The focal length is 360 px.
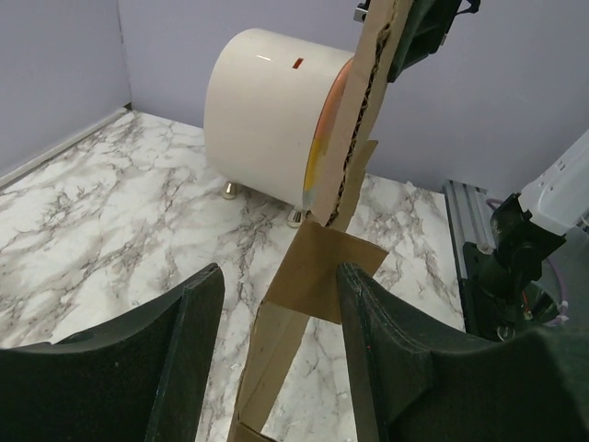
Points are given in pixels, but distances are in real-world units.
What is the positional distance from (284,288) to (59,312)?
1.208ft

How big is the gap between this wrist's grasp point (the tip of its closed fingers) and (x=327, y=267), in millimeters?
22

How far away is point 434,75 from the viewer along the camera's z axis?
66.4 centimetres

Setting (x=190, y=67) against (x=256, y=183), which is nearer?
(x=256, y=183)

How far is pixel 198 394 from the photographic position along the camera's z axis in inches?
4.25

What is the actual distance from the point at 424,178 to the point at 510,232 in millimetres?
347

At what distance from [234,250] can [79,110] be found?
458 millimetres

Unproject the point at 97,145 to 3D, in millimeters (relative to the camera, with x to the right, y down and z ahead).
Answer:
(-378, -152, 673)

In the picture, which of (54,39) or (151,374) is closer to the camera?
(151,374)

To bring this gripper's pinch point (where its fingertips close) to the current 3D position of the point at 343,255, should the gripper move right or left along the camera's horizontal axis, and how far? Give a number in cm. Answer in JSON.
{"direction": "right", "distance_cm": 2.7}

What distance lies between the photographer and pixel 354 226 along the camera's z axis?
0.621 metres

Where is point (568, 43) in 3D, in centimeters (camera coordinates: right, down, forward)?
(44.6, -30.0, 58.9)

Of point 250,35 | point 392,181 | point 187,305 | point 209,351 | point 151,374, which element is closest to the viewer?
point 151,374

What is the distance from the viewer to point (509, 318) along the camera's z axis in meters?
0.509

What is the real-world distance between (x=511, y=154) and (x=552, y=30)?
22.3 centimetres

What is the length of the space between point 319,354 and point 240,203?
0.294 meters

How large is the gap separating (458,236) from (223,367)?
47.2cm

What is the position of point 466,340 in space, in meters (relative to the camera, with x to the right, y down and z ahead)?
(0.032, 0.022, 0.069)

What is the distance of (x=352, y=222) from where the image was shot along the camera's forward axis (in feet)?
2.068

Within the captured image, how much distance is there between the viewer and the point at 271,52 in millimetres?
482

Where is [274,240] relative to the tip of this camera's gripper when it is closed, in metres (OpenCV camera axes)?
(-0.029, 0.005, 0.410)

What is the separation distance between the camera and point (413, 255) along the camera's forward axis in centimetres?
59.1

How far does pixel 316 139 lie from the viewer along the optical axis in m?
0.458

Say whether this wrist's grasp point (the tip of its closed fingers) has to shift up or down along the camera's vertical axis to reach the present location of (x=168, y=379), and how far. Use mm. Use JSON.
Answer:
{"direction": "down", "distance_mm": 17}

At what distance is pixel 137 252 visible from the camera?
0.492 m

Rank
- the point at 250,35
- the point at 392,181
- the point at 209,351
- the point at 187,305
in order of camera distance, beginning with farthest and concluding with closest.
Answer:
the point at 392,181 → the point at 250,35 → the point at 209,351 → the point at 187,305
